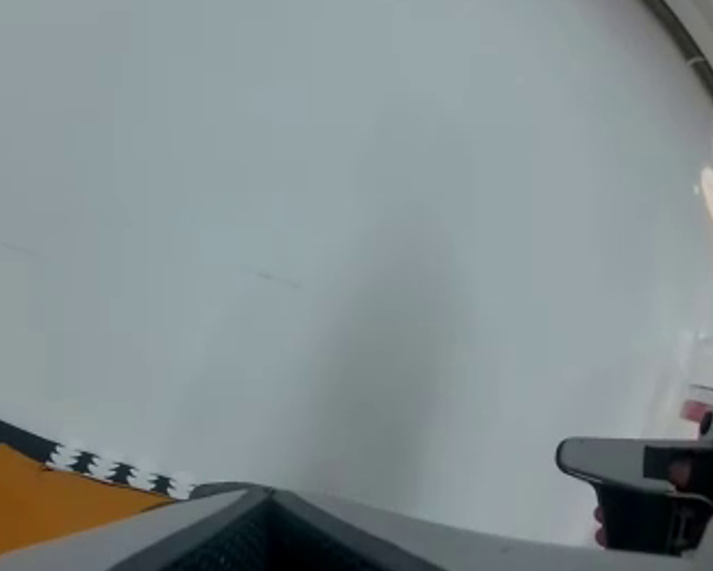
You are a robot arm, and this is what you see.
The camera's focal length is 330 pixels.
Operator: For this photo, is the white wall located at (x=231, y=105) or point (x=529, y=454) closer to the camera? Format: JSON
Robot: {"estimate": "white wall located at (x=231, y=105)"}
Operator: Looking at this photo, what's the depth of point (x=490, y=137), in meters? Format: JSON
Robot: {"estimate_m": 0.681}
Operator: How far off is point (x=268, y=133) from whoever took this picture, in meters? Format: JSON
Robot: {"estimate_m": 0.511}
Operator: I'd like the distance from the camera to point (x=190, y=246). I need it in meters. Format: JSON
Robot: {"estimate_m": 0.459}
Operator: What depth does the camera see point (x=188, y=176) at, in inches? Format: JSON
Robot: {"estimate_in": 18.1}
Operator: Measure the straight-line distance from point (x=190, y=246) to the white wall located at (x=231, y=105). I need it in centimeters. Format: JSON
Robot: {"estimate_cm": 24.9}
